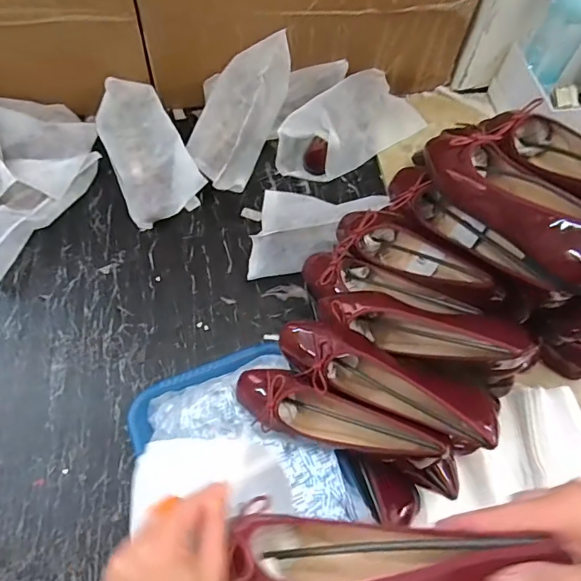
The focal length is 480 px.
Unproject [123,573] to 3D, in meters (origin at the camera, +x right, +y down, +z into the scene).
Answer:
(-0.102, 0.173, 0.291)

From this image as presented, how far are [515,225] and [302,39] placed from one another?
0.606 metres

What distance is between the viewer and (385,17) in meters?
0.873

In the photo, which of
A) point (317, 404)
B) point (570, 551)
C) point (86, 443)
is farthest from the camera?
point (86, 443)

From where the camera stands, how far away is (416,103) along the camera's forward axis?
1006 millimetres

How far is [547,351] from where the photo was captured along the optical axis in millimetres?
759

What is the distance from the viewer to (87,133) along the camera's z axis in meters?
0.866

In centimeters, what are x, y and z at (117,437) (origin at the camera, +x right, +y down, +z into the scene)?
(-24.9, 21.1, 68.3)

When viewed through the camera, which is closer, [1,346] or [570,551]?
[570,551]

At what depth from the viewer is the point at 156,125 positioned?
868 millimetres

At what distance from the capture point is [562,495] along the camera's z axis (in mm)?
278

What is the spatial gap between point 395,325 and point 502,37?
0.653m

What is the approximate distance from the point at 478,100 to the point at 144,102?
683 mm

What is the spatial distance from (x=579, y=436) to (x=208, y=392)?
519 mm

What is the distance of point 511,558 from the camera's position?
0.922ft

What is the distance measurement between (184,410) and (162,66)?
755mm

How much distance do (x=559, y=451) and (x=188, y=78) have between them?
967 mm

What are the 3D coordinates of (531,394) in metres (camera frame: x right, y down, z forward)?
(0.340, 0.147, 0.674)

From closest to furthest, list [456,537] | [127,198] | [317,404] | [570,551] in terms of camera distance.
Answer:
1. [570,551]
2. [456,537]
3. [317,404]
4. [127,198]

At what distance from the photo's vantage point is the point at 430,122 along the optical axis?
0.970 meters

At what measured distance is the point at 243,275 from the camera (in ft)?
2.675

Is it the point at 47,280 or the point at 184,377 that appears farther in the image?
the point at 47,280

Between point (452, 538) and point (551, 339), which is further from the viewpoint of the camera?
point (551, 339)
